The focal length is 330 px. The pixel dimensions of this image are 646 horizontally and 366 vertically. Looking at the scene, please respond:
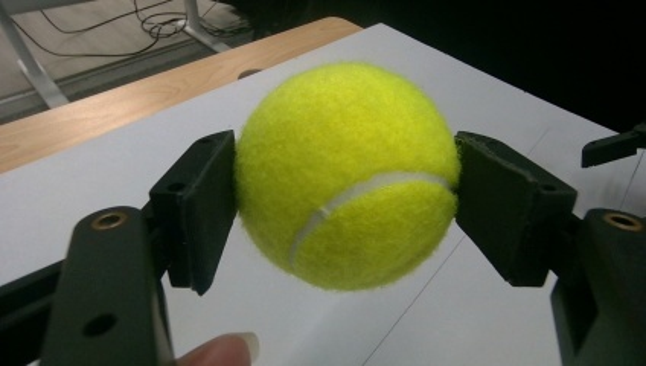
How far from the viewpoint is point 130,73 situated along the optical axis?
1579 millimetres

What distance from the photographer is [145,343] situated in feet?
0.15

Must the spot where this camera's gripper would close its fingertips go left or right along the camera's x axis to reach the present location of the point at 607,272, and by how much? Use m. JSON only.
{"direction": "right", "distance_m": 0.045}

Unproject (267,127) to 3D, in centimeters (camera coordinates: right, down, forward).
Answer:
(-1.2, -1.2, 7.4)

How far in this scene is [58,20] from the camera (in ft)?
6.05

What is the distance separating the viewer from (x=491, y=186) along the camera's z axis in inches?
3.37

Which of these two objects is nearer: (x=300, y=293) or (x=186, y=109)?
(x=300, y=293)

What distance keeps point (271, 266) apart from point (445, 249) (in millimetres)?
137

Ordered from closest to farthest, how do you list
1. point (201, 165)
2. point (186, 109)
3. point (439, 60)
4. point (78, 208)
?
point (201, 165) < point (78, 208) < point (186, 109) < point (439, 60)

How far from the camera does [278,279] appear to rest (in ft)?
0.76

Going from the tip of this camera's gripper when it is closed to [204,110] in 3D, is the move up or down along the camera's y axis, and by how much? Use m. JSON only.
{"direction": "up", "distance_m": 0.072}

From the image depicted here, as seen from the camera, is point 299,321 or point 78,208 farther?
point 78,208

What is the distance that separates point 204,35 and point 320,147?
205.6 centimetres

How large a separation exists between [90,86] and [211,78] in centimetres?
141.5

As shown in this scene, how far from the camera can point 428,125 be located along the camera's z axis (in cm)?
7.5

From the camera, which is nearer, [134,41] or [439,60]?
[439,60]

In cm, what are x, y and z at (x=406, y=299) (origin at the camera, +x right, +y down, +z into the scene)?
(5.8, 8.2, 23.1)

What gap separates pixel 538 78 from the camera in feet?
2.79

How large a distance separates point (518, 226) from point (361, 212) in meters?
0.04

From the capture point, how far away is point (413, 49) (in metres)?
0.50

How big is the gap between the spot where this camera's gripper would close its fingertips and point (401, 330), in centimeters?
15.6

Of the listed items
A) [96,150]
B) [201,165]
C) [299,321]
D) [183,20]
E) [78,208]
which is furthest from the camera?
[183,20]

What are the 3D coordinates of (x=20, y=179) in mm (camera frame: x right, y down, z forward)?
(-246, -3, 267)

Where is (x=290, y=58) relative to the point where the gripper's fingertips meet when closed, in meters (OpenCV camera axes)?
(-0.053, -0.179, 0.380)

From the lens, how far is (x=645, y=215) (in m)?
0.31

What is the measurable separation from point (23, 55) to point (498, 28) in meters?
1.79
